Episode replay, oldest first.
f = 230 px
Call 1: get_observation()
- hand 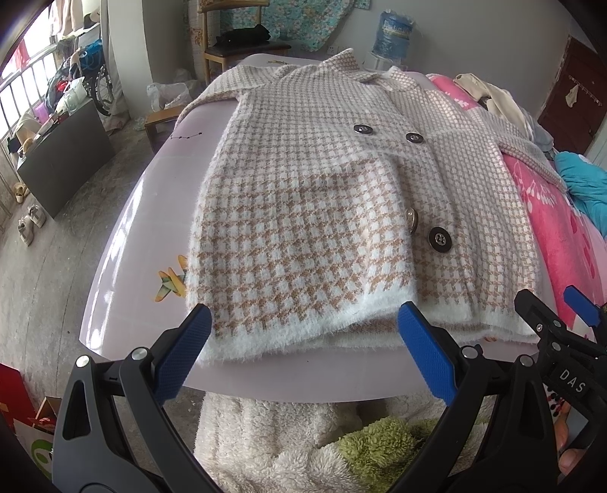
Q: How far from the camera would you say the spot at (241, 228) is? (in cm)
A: 18.7 cm.
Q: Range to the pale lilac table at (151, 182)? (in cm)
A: 23.0 cm.
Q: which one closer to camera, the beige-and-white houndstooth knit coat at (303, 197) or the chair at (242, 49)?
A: The beige-and-white houndstooth knit coat.
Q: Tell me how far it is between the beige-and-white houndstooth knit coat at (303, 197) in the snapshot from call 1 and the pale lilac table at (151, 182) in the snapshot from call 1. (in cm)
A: 18.7 cm.
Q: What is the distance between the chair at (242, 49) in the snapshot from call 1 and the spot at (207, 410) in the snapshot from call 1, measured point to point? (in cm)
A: 130.2 cm.
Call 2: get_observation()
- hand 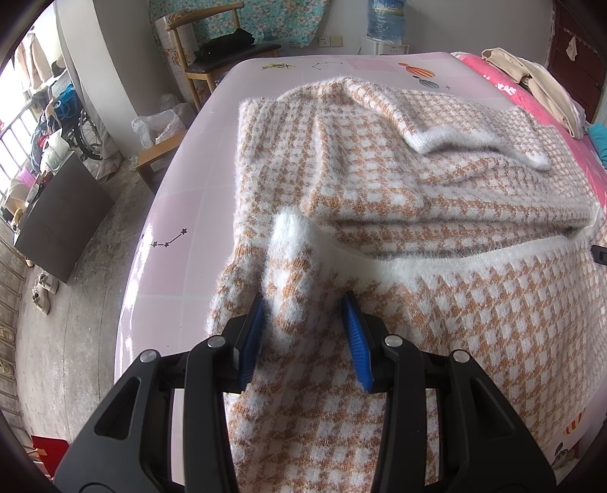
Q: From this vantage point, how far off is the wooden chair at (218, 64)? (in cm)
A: 71.2 cm.
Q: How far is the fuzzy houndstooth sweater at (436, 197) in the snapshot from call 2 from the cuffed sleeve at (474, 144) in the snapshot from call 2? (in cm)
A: 8.5 cm.
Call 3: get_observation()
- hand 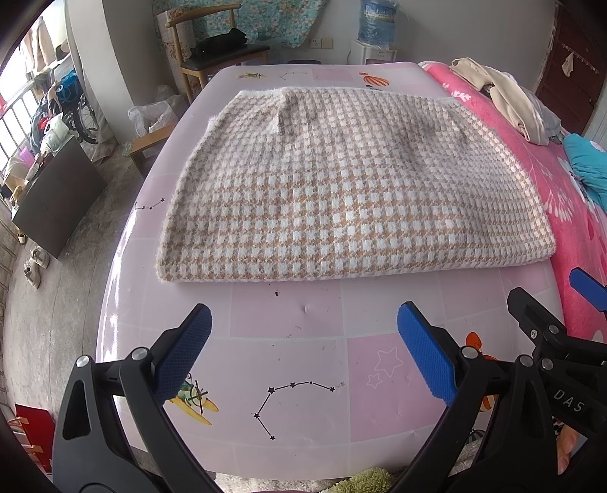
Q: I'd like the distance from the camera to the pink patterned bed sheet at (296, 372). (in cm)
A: 16.6 cm.
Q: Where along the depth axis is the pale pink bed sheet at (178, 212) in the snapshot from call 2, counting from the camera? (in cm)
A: 18.1 cm.
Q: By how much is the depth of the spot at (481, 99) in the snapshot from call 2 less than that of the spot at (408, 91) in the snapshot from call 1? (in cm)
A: 16.0 cm.
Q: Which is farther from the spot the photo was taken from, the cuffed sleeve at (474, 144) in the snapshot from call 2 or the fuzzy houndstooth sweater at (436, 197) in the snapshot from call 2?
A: The cuffed sleeve.
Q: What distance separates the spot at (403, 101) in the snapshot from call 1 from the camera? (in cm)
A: 40.0 cm.
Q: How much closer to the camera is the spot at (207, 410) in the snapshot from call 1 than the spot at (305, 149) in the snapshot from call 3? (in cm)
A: 7.5 cm.
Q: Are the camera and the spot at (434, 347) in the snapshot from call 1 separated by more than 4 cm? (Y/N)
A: Y.
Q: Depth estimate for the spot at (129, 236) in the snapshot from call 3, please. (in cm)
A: 22.5 cm.
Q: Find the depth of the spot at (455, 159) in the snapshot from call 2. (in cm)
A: 14.2 cm.
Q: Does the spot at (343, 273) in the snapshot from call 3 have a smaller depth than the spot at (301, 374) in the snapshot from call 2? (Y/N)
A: N.
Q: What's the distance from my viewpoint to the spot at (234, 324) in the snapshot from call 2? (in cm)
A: 9.0 cm.
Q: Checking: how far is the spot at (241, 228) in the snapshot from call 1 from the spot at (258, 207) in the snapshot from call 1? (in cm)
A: 2.5 cm.
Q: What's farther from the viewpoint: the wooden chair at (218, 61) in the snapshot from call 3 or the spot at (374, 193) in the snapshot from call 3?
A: The wooden chair at (218, 61) in the snapshot from call 3.
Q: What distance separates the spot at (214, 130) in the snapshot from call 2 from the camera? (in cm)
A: 24.6 cm.
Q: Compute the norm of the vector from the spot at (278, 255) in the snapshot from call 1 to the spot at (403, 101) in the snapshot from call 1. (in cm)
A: 44.4 cm.
